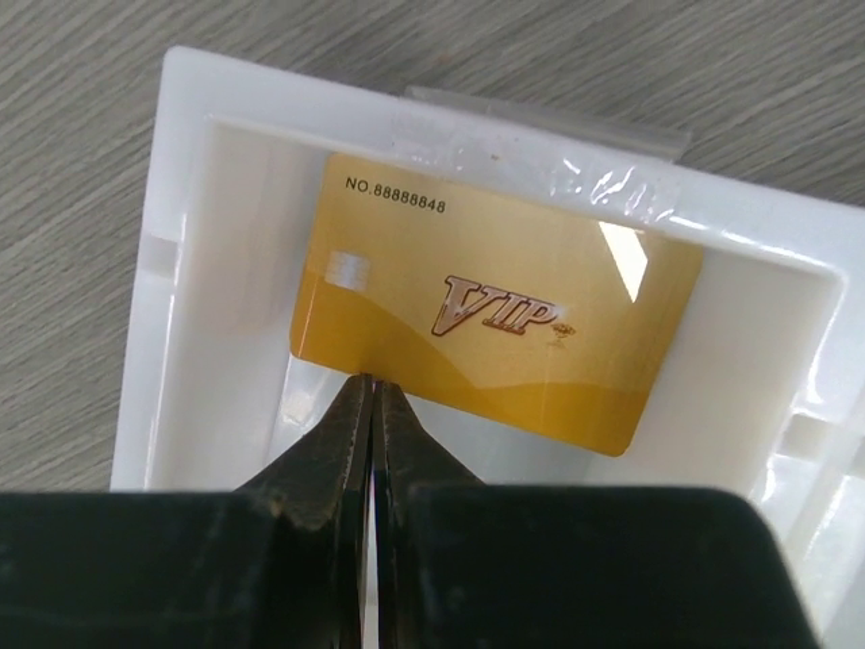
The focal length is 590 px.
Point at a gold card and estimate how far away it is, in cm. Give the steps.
Position in the image: (503, 303)
Opposite edges: (307, 260), (666, 353)
Size in pixels = √((666 - 307)² + (353 - 260)²) = 371 px
Physical size ≈ 9.1 cm
Distance = focal length · physical size / size in pixels = 590 · 9.1 / 371 = 14.5 cm
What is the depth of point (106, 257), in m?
0.193
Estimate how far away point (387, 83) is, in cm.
16.6
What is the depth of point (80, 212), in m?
0.191
